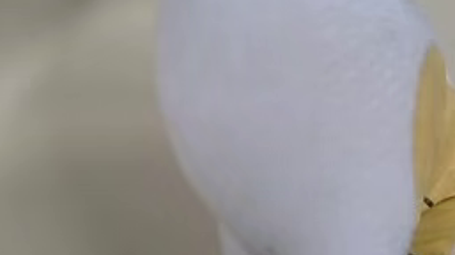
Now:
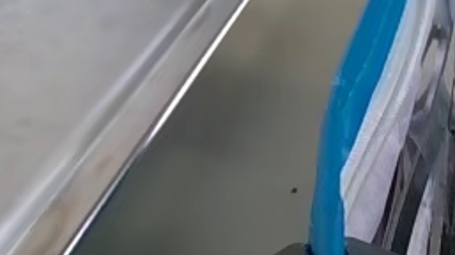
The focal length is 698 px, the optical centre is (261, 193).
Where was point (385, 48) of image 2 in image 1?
out of view
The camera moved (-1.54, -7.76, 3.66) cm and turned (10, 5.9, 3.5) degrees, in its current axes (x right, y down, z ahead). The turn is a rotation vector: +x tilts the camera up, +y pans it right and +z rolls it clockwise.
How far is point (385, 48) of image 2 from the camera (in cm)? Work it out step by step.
In image 1: out of view, so can't triangulate
Depth by eye: about 12.5 cm
